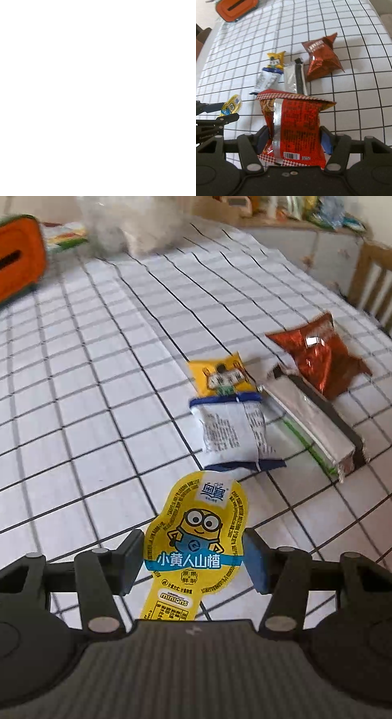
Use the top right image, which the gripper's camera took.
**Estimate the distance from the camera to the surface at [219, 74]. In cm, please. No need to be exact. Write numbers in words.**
forty-one centimetres

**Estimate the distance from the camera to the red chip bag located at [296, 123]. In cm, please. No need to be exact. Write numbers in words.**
thirteen centimetres

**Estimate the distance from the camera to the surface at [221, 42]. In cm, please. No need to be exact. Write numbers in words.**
fifty centimetres

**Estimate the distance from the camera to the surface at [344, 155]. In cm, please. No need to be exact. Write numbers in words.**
seven centimetres

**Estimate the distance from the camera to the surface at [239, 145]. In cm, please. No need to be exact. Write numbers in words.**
eight centimetres

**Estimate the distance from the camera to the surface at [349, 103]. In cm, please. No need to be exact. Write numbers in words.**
twenty-five centimetres

